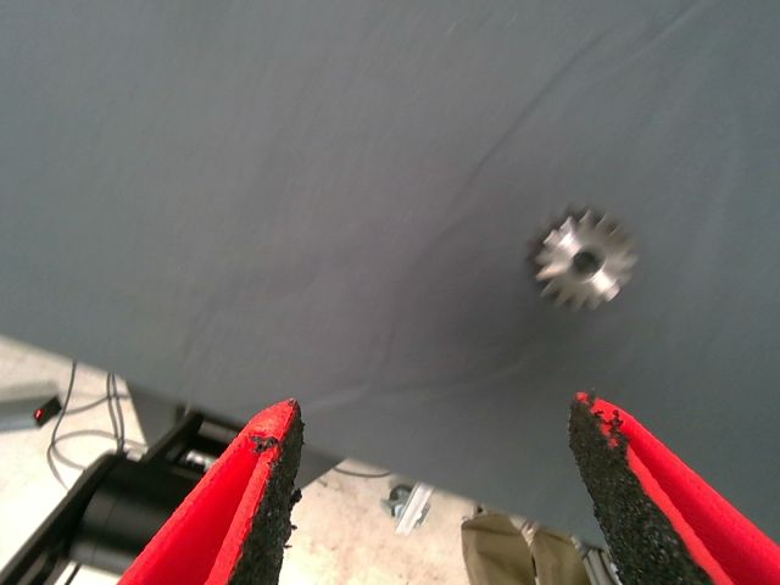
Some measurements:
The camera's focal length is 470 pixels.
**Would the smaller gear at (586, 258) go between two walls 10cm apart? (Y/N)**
Y.

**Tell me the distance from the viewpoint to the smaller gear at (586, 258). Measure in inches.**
It's 10.7in away.

